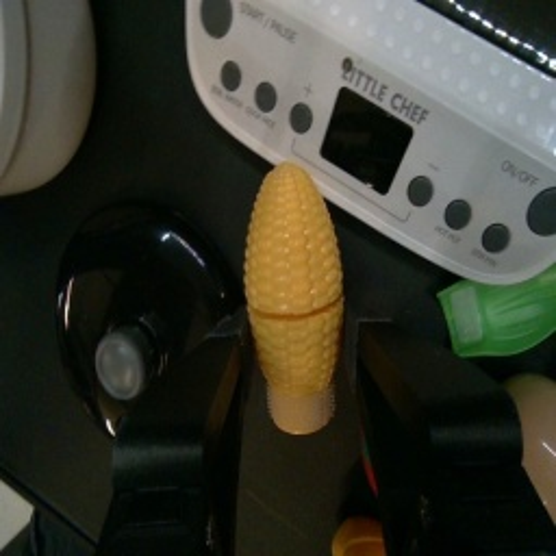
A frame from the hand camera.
Q1. Quick one: the corn at pixel [289, 283] nearer the lens than the point at [481, 413]?
A1. No.

Q2. Please determine how far apart the corn at pixel [289, 283] and the point at [329, 285] are. Tell me briefly.
A2. Going straight from the corn at pixel [289, 283] to the point at [329, 285] covers 14 millimeters.

Q3. Estimate the distance that separates the point at [446, 502] and the point at [439, 365]. Tell me briefly.
A3. The point at [439, 365] lies at a distance from the point at [446, 502] of about 27 millimeters.

Q4. What depth does the camera see the point at [468, 370] at? Tell me briefly.
A4. The range from the camera to the point at [468, 370] is 84 millimeters.

Q5. Depth reading at the point at [159, 517]? Tell me briefly.
A5. In this image, the depth of the point at [159, 517] is roughly 68 millimeters.

